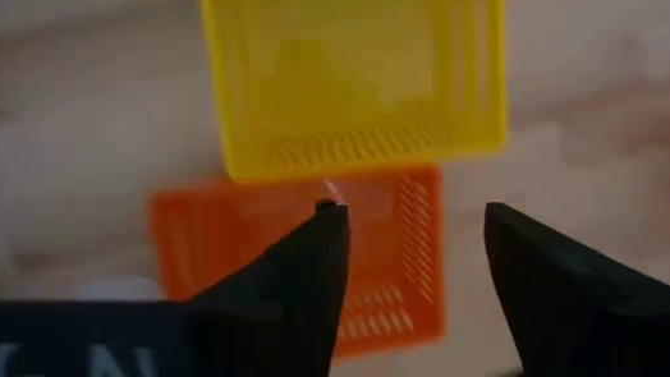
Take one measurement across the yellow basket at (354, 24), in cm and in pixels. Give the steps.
Real size: about 15.0 cm
Edge pixels: (212, 65), (501, 42)
Apparent size = sqrt((501 - 212)^2 + (65 - 42)^2) = 290 px
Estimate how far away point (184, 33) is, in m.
0.247
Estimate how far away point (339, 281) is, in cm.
9.3
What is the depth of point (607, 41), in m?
0.300
